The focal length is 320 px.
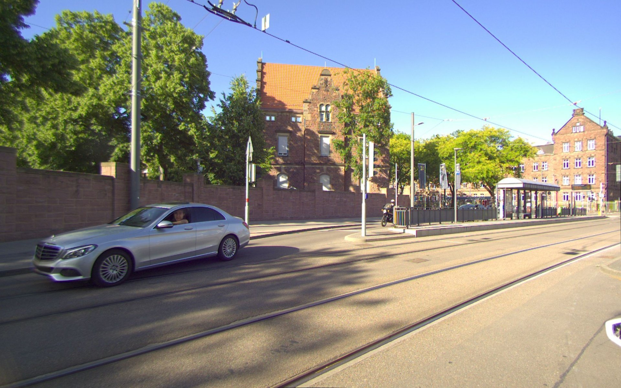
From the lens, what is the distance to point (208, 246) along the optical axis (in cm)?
763

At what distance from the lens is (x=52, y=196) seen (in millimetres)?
10685

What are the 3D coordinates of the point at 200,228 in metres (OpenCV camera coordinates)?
(-2.62, 0.72, 7.42)

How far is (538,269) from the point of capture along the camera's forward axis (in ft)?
23.5

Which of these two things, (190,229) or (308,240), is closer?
(190,229)

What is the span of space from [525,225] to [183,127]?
28974 mm

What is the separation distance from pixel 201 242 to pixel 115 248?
183 cm

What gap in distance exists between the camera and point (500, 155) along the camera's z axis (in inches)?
1883

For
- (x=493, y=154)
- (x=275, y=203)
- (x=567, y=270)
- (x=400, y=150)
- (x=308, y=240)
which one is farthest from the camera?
(x=400, y=150)

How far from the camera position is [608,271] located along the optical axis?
6739mm

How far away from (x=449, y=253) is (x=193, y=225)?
7.08 meters

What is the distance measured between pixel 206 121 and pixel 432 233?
16105mm

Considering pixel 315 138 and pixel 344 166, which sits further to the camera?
pixel 315 138

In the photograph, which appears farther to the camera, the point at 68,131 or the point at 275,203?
the point at 68,131

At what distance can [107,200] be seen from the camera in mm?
12572

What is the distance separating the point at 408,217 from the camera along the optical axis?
54.6 feet

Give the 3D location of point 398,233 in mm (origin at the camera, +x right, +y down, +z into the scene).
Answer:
(3617, 1504, 13434)

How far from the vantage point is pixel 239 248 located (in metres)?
8.56

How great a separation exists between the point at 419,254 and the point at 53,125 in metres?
33.2

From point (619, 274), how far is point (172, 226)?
9.63 meters

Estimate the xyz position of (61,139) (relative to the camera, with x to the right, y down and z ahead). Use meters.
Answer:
(-22.35, -4.84, 28.38)

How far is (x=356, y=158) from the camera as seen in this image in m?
41.8

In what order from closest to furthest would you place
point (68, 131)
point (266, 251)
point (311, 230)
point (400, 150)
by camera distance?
point (266, 251) → point (311, 230) → point (68, 131) → point (400, 150)
